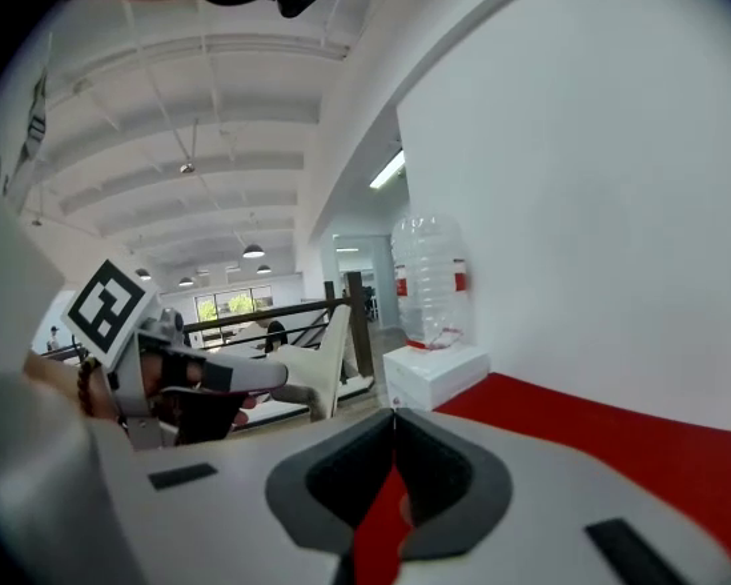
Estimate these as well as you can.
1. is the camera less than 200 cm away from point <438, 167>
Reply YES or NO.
YES
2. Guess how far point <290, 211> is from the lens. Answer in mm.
The distance between the lens and point <290, 211> is 5405 mm.
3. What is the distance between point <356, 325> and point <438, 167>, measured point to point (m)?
The 3D distance between point <356, 325> and point <438, 167> comes to 1.736 m.
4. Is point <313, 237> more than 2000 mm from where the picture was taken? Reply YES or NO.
YES
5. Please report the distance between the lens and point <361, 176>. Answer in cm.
Seen from the camera, point <361, 176> lies at a depth of 189.1 cm.
